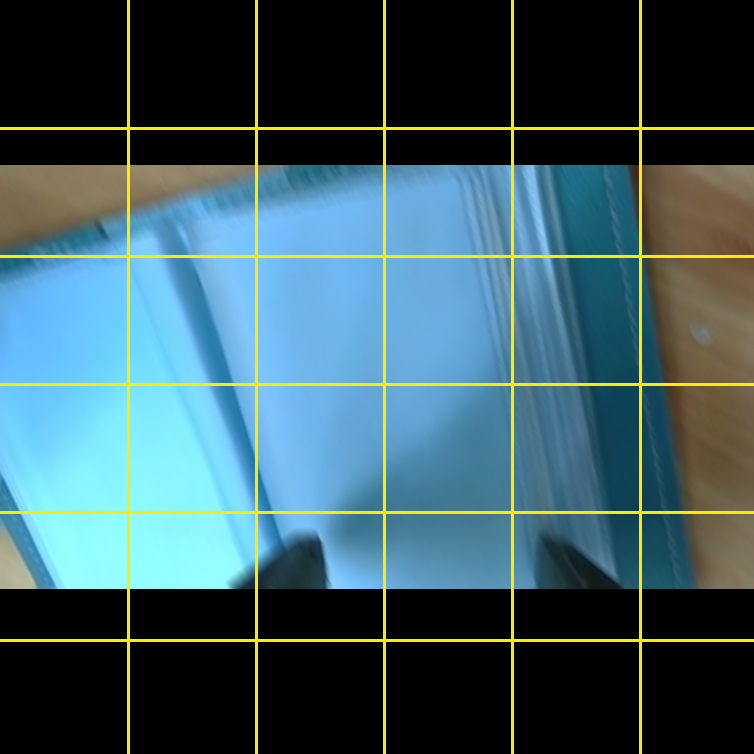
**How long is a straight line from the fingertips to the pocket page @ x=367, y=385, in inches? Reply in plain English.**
The gap from the gripper tips to the pocket page @ x=367, y=385 is around 1.4 inches.

